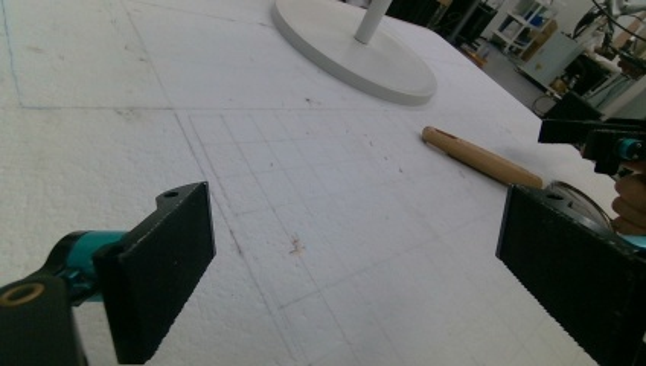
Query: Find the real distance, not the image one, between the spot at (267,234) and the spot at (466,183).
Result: about 194 millimetres
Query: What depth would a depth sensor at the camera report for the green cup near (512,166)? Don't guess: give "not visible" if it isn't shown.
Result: not visible
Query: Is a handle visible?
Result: yes
